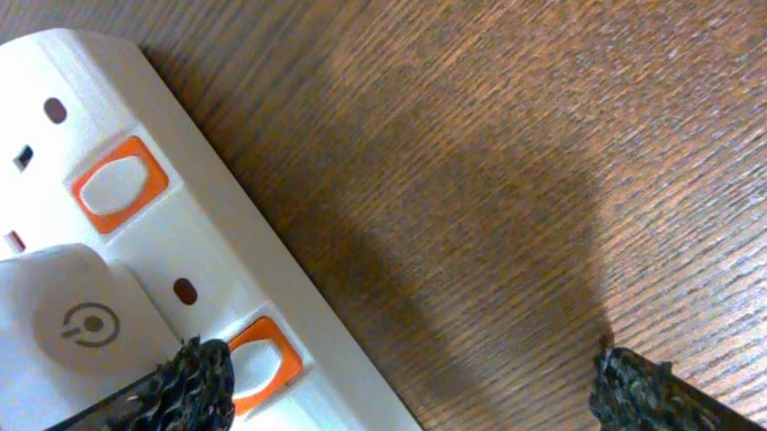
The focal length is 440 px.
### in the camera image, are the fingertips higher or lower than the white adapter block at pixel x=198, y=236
lower

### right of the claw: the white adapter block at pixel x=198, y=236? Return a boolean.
false

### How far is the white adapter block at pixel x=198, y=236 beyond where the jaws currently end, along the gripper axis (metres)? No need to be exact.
0.02m

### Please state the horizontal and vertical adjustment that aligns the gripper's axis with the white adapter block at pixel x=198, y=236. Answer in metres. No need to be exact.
left 0.05m and up 0.02m

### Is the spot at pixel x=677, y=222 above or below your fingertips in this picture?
above

